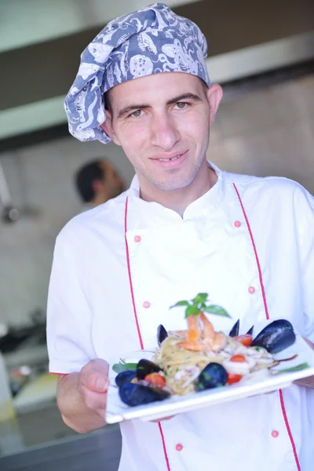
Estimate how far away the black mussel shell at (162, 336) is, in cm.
124.3
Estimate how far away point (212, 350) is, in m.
1.096
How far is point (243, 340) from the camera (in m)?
1.161
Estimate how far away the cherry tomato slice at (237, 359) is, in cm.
106.9
